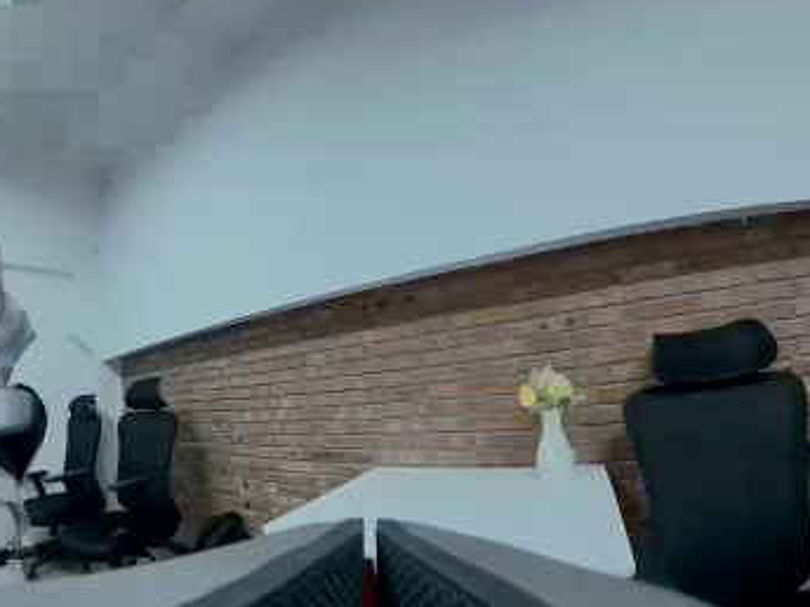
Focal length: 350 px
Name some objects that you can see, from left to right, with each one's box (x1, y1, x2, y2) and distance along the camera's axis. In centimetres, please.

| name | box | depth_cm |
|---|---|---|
| black office chair | [24, 395, 106, 532] | 195.4 |
| black office chair | [26, 379, 186, 576] | 163.9 |
| black backpack | [193, 511, 252, 551] | 167.3 |
| yellow flower bouquet | [518, 367, 584, 412] | 91.2 |
| white vase | [537, 409, 575, 480] | 89.6 |

